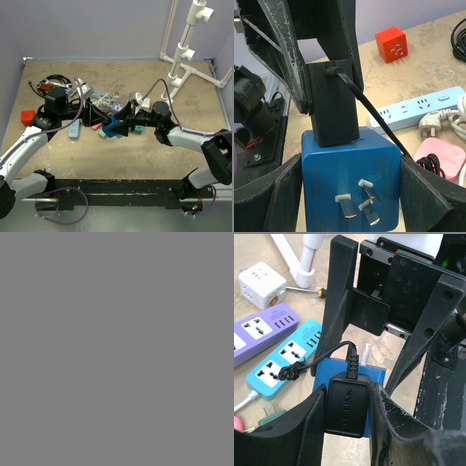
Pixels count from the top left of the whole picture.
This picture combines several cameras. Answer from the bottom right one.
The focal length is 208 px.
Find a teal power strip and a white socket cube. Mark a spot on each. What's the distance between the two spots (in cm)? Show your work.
Teal power strip: at (287, 357), depth ≈ 34.1 cm
White socket cube: at (261, 283), depth ≈ 35.0 cm
Offset across the image ≈ 13.3 cm
Depth offset = 35.0 - 34.1 = 0.9 cm
Total distance = √(offset across the image² + depth offset²) = √(13.3² + 0.9²) = 13.3 cm
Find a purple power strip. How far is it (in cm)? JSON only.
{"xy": [246, 335], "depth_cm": 31.1}
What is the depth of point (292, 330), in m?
0.38
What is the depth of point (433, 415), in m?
0.43
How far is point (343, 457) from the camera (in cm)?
33.5
